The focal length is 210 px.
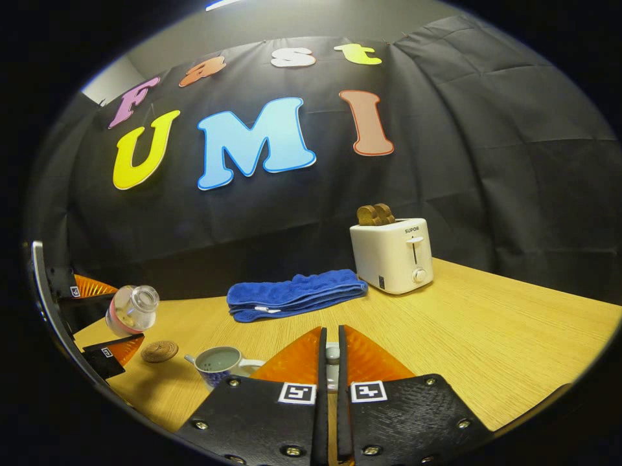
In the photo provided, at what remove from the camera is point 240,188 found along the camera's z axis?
60.2cm

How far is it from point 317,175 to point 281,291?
1.327 feet

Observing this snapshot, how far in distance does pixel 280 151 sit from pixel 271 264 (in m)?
0.402

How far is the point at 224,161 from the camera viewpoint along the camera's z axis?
59.7 cm

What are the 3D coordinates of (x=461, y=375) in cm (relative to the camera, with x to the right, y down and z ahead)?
(14.7, 16.3, 11.7)

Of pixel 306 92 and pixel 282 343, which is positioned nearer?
pixel 282 343

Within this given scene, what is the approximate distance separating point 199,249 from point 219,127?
48.2 cm

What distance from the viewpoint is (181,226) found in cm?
58.1

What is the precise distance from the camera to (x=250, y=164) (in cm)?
60.3

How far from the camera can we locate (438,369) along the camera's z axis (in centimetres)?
14.1

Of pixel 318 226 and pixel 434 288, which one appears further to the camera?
pixel 318 226

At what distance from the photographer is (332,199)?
634 millimetres

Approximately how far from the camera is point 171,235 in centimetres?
57.7

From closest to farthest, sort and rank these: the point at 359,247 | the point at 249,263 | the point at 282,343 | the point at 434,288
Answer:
1. the point at 282,343
2. the point at 434,288
3. the point at 359,247
4. the point at 249,263

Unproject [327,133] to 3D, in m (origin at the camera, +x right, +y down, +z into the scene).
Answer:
(0.049, -0.384, 0.630)

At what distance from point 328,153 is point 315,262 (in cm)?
40.1

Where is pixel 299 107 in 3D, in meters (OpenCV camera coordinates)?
(-0.054, -0.519, 0.624)

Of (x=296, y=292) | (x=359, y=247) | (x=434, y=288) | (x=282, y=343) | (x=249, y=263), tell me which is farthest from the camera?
(x=249, y=263)

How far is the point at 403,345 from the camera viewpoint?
8.32 inches

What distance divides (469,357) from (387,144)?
755 millimetres

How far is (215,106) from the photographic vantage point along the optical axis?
0.599 metres

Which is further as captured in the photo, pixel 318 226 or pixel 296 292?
pixel 318 226

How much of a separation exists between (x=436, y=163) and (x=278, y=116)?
23.34 inches
